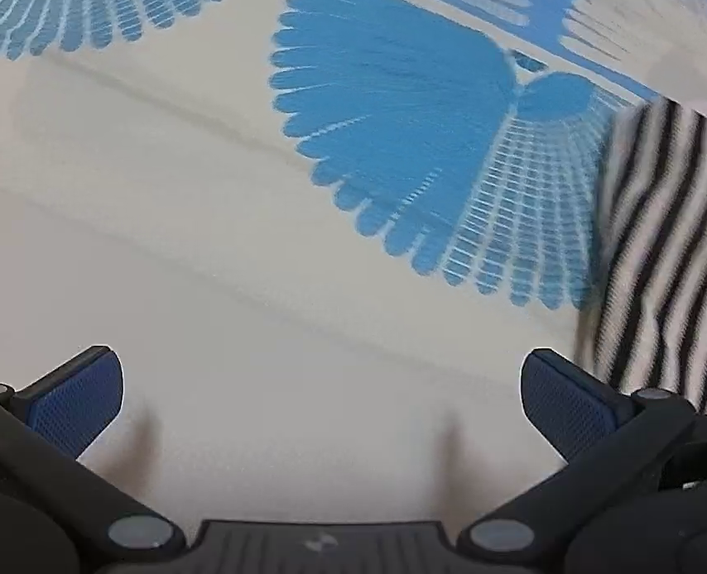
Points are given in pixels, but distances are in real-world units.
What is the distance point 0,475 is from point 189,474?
0.511ft

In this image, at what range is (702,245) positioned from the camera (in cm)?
25.1

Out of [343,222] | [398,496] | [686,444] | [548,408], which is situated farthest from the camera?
[343,222]

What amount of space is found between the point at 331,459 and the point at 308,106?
167 mm

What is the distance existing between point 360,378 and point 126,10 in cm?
23.4

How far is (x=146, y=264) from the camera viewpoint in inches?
9.92

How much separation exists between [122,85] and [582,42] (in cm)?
27.0

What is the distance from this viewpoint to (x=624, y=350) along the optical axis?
0.773 ft

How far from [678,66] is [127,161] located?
0.34 meters

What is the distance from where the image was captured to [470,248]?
10.91 inches

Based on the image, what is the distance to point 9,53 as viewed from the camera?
0.919ft

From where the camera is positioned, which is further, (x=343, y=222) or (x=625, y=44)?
(x=625, y=44)

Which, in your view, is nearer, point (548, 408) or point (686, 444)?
point (686, 444)

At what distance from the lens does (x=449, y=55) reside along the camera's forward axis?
321 mm

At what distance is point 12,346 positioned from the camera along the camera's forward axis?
0.750 ft

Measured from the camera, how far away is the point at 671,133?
263 mm

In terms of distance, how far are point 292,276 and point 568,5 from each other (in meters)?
0.26

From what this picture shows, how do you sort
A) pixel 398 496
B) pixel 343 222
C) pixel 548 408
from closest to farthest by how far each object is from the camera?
pixel 548 408 < pixel 398 496 < pixel 343 222

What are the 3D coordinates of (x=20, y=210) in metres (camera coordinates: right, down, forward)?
(-0.151, -0.031, 0.251)

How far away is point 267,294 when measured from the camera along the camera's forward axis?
25.5 cm

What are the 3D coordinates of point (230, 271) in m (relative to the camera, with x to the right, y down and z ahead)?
(-0.051, -0.006, 0.257)

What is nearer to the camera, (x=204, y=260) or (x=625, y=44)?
(x=204, y=260)

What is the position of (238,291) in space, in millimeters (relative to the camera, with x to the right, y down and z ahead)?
(-47, 2, 254)
